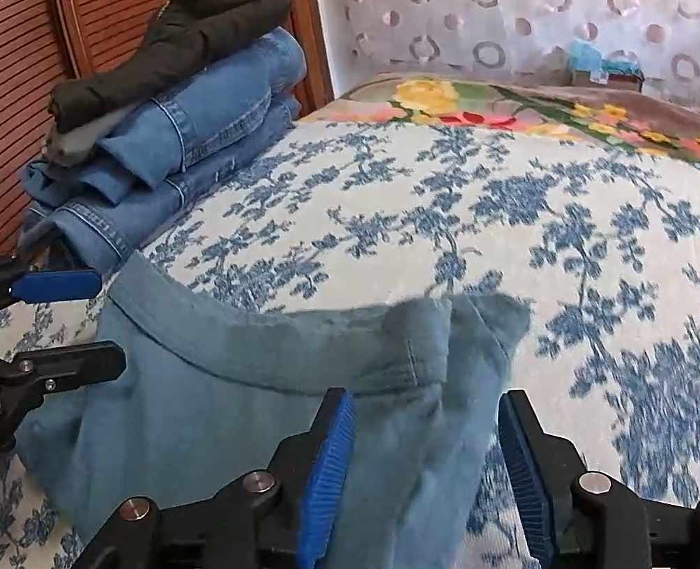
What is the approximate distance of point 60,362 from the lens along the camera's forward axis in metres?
0.15

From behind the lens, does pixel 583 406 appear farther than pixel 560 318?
No

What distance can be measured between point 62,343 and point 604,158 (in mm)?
426

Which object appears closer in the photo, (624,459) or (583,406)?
(624,459)

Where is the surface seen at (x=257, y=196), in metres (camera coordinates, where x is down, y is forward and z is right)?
(-0.069, 0.336, -0.075)

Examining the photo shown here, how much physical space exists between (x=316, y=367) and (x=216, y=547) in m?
0.10

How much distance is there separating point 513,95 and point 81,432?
1.30 m

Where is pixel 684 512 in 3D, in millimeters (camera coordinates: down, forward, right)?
(45, 55, 62)

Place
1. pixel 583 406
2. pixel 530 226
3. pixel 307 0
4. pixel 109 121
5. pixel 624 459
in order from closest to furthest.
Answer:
pixel 624 459
pixel 583 406
pixel 530 226
pixel 109 121
pixel 307 0

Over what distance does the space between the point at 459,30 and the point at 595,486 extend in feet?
7.11

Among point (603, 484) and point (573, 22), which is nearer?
point (603, 484)

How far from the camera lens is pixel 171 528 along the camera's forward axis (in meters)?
0.07

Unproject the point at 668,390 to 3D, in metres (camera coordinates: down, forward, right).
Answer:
(0.045, 0.141, 0.132)

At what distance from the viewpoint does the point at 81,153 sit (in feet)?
0.90

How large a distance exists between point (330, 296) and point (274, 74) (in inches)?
9.95

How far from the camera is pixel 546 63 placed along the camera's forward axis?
166.2 centimetres

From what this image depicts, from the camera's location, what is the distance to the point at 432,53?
1.91 metres

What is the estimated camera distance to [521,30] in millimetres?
1621

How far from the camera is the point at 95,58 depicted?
2.318 feet

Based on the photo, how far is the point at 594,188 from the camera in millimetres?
257

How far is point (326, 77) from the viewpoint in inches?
83.48

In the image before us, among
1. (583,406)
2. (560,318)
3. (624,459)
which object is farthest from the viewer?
(560,318)

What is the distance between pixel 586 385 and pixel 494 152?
22.0 cm
